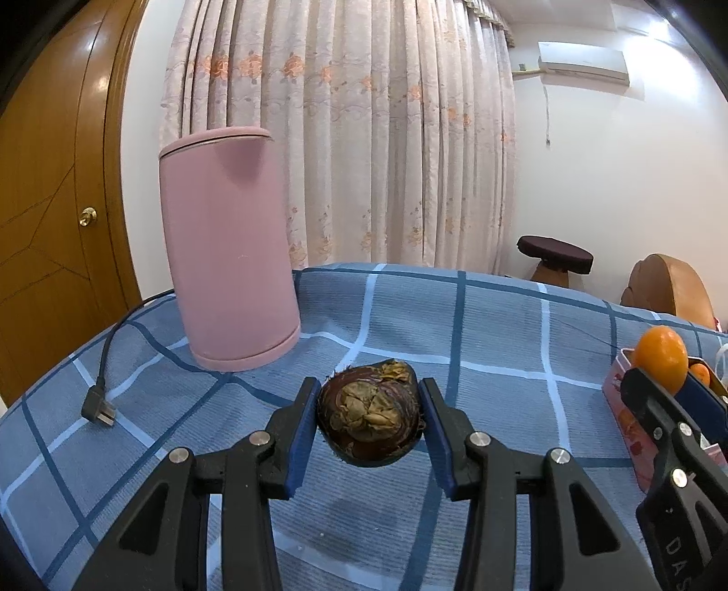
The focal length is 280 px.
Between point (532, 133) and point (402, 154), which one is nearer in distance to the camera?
point (402, 154)

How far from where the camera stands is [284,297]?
0.928 feet

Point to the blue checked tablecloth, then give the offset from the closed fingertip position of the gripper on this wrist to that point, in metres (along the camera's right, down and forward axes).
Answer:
(477, 318), offset (0.123, -0.029, 0.163)

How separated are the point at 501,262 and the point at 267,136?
8.199ft

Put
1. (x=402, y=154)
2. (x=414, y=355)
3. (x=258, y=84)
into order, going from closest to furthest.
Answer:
(x=414, y=355) < (x=258, y=84) < (x=402, y=154)

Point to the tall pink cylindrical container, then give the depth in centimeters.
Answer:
[230,255], 21.9 centimeters

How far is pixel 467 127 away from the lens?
142.9 cm

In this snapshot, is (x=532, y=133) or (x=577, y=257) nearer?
(x=577, y=257)

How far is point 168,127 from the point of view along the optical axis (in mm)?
500

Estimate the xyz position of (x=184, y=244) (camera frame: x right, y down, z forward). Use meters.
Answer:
(-0.160, -0.061, 0.204)

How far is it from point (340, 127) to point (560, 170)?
199.5 cm

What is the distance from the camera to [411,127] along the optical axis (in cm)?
107.7

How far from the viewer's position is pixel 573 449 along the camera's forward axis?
0.521 ft

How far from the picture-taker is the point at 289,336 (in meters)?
0.29

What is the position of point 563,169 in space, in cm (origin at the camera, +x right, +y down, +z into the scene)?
(168.3, -123.1, 172.1)

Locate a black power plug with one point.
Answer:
(98, 412)

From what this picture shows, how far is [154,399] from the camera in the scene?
8.04 inches

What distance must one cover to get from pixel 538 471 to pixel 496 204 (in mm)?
2281

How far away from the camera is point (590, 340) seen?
25.1 centimetres

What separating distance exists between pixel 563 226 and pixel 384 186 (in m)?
1.82
